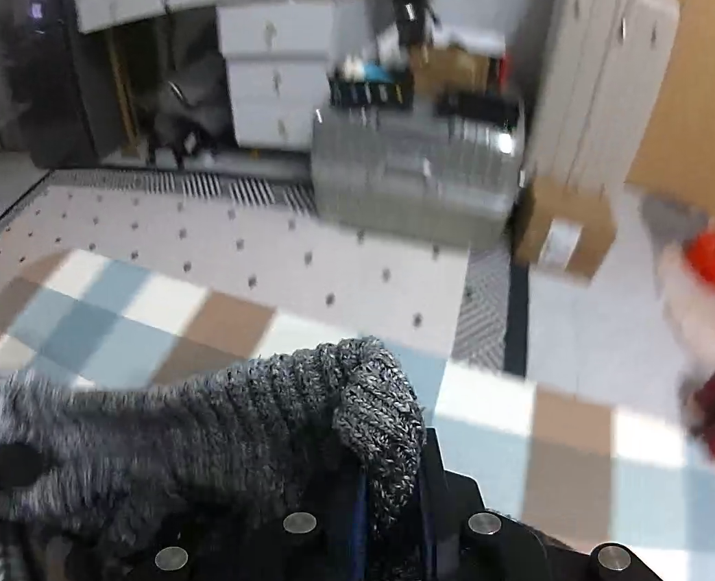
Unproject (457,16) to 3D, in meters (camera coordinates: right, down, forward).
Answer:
(0.320, -0.963, 1.221)

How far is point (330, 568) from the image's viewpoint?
0.059 m

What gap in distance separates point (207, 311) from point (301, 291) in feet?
2.068

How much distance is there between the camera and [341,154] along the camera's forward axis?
3.161ft

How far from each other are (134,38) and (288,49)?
0.758 m

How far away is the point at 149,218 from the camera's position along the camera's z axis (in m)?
1.138

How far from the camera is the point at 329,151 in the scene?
0.971 metres

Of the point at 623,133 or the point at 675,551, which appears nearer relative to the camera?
the point at 675,551

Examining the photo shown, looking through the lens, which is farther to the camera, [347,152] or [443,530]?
[347,152]

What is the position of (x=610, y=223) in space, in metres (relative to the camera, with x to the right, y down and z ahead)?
(0.614, -0.177, 0.899)

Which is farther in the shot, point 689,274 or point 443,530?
point 689,274

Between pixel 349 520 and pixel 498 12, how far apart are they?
155.2 cm

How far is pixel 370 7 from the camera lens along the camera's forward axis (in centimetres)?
107.3

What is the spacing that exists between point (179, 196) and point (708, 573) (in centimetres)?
139.7

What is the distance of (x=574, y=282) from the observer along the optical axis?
0.969 meters

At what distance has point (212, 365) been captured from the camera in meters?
0.274

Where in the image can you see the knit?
[216,424]

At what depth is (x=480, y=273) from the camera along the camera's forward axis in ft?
3.237
